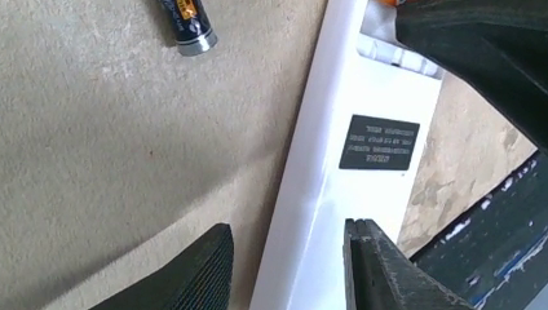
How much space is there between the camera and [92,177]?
0.459ft

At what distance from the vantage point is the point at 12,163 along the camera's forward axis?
0.416ft

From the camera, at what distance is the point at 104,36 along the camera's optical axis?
0.129m

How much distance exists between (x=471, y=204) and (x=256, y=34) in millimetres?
168

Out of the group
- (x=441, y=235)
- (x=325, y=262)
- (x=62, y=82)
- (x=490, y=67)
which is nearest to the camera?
(x=62, y=82)

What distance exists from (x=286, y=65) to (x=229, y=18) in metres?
0.025

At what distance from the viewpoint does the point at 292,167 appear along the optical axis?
6.82 inches

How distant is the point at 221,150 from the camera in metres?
0.162

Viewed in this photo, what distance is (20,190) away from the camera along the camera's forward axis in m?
0.130

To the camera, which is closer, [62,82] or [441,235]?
[62,82]

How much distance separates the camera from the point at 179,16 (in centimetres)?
12.9

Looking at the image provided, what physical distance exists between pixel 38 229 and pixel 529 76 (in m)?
0.126

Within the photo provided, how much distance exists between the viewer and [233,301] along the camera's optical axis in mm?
187

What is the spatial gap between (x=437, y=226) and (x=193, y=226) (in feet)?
0.450

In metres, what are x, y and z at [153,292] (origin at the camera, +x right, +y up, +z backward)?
(-0.020, -0.023, -0.098)

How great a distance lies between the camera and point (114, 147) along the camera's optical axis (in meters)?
0.141

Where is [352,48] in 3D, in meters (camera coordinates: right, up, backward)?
(0.023, 0.031, -0.159)

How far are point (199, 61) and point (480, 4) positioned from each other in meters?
0.073

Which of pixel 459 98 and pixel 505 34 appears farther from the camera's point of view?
pixel 459 98

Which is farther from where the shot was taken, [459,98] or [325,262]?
[459,98]

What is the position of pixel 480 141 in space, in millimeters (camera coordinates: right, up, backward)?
(99, 7, -258)

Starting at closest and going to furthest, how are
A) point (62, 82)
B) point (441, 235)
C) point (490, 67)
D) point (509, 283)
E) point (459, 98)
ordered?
1. point (62, 82)
2. point (490, 67)
3. point (459, 98)
4. point (441, 235)
5. point (509, 283)
